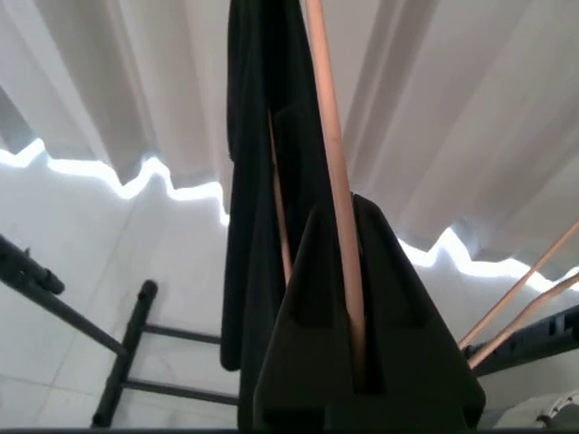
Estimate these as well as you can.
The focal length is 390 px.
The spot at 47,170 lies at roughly 118 centimeters from the camera.
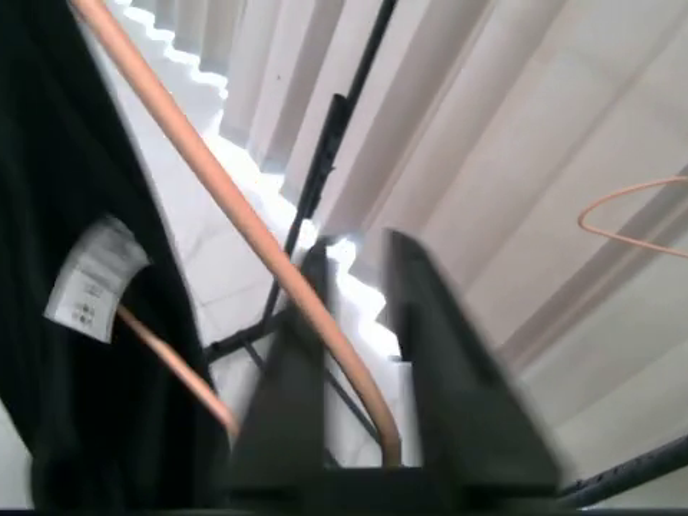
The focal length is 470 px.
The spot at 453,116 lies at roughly 112 centimeters from the camera.
